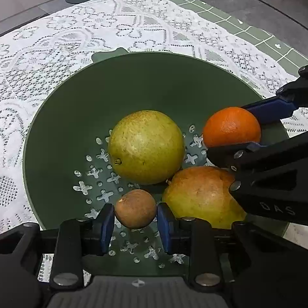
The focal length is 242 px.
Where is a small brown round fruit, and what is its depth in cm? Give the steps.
Location: (135, 209)
Edges: (121, 224), (151, 195)
Apparent size = sqrt((151 - 121)^2 + (224 - 195)^2) = 42 px
True size ≈ 2.6 cm
Depth = focal length * true size / apparent size = 242 * 2.6 / 42 = 15.0 cm
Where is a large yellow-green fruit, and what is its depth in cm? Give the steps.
Location: (146, 147)
Edges: (108, 154), (183, 141)
Apparent size = sqrt((183 - 108)^2 + (154 - 141)^2) = 76 px
True size ≈ 6.2 cm
Depth = focal length * true size / apparent size = 242 * 6.2 / 76 = 19.7 cm
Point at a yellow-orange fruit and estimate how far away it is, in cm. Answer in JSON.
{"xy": [198, 194], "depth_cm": 16.6}
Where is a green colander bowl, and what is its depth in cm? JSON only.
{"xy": [71, 91], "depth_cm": 18.9}
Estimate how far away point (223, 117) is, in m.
0.171
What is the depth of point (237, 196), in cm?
11.6
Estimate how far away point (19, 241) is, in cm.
8.5
